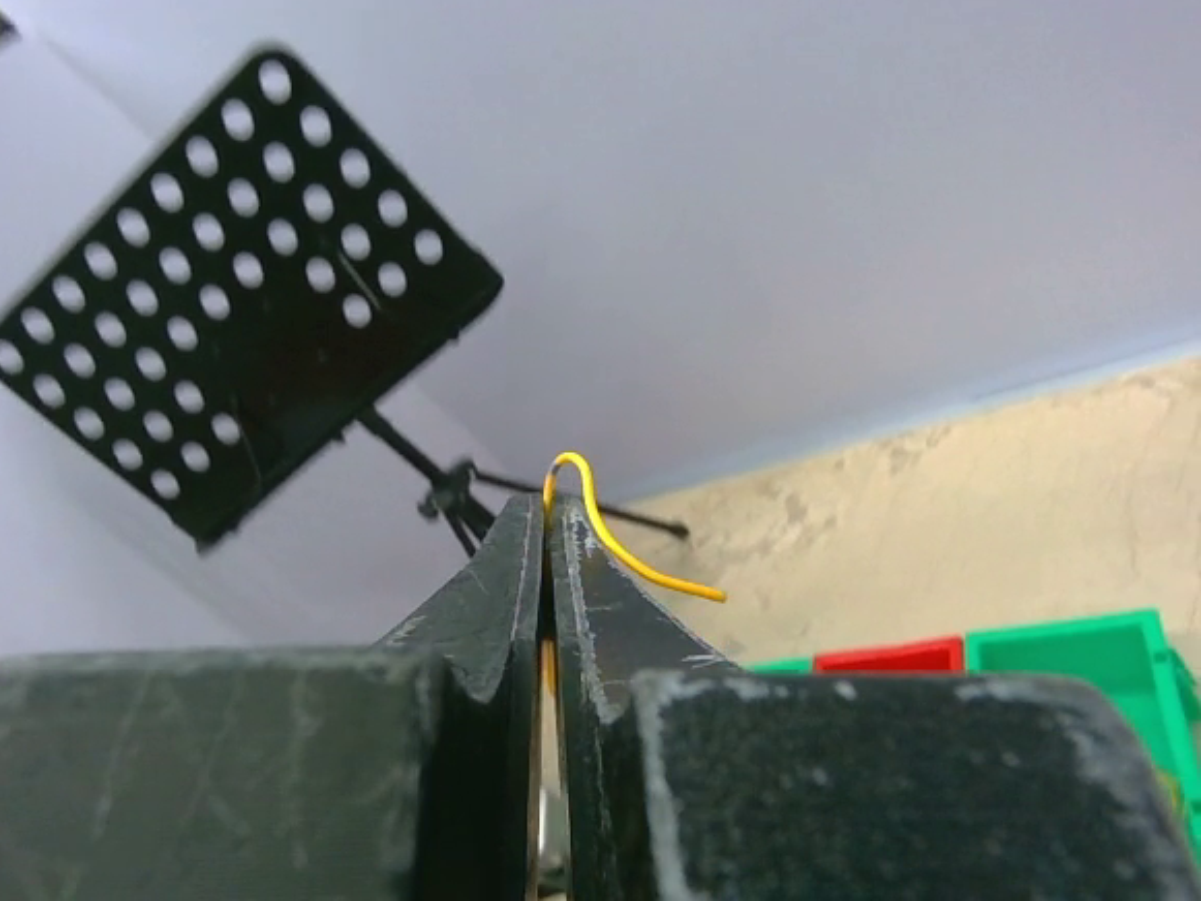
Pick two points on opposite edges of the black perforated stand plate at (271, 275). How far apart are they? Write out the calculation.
Real size ≈ 26.4 cm
Opposite edges: (120, 193), (350, 422)
Size in pixels = √((350 − 120)² + (422 − 193)²) = 325 px
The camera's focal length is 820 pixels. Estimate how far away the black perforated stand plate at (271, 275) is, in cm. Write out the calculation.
Distance from the camera = focal length × real size ÷ size in pixels = 820 × 26.4 ÷ 325 = 66.6 cm
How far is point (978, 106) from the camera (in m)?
0.652
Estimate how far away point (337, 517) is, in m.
1.036
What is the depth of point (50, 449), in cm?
83.4
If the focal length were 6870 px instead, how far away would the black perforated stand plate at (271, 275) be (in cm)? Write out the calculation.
Distance from the camera = focal length × real size ÷ size in pixels = 6870 × 26.4 ÷ 325 = 558.1 cm
